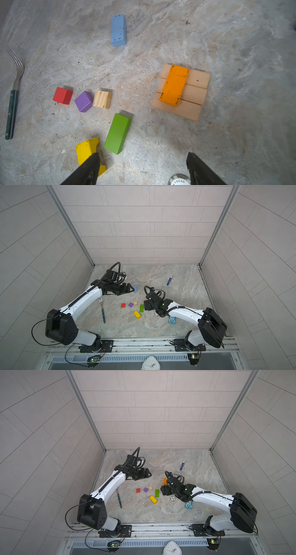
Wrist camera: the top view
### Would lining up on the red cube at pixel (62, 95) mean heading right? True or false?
false

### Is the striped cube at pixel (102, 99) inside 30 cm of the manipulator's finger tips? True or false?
true

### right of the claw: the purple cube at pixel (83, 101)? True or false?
false

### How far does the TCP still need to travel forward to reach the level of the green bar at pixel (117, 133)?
7.6 cm

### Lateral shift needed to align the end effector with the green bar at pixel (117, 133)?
4.1 cm to the left

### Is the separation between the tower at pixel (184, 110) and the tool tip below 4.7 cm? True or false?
false

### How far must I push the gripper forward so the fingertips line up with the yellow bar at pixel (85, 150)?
6.0 cm

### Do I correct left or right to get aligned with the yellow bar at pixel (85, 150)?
left

